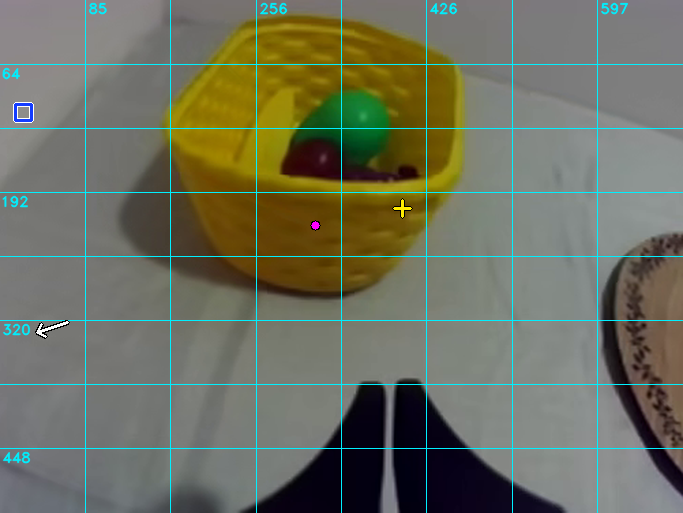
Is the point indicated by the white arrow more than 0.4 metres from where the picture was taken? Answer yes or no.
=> No
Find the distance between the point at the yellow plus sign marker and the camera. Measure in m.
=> 0.286 metres
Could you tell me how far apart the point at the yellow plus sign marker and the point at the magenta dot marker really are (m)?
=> 0.049 metres
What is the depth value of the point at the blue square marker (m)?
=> 0.443 metres
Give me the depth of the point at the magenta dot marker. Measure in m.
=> 0.291 metres
